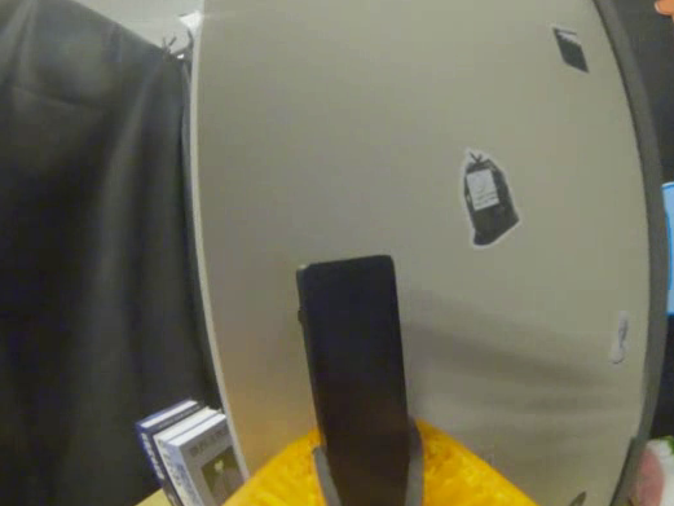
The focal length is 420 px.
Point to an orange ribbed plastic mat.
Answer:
[474,497]

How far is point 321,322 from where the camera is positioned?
0.120 metres

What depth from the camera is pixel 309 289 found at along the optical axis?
11.9 centimetres

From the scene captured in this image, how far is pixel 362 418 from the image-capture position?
0.397ft

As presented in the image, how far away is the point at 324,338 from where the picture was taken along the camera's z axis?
0.393 ft

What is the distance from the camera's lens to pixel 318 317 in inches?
4.71
